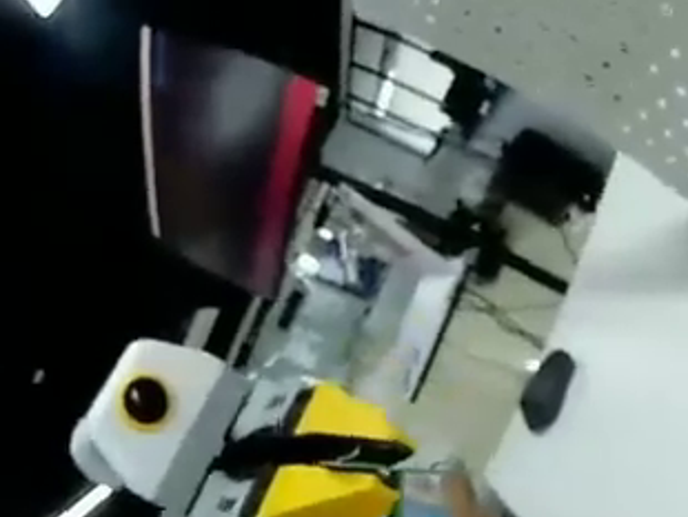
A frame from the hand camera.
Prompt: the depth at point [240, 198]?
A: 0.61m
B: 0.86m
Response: B

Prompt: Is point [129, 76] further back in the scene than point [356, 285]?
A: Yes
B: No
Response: B

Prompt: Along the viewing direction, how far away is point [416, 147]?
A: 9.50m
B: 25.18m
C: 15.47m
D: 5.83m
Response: D

